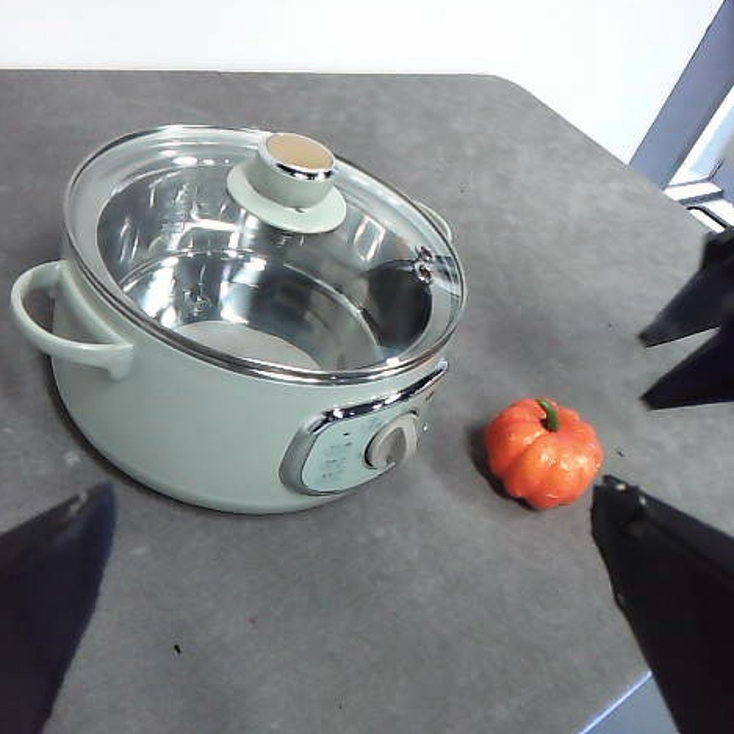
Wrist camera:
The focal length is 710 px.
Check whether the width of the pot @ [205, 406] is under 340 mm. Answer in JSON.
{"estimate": true}
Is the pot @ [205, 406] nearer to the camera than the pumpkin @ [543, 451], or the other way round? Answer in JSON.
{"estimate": "pot"}
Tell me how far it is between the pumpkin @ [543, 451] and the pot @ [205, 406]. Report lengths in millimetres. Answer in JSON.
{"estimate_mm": 249}
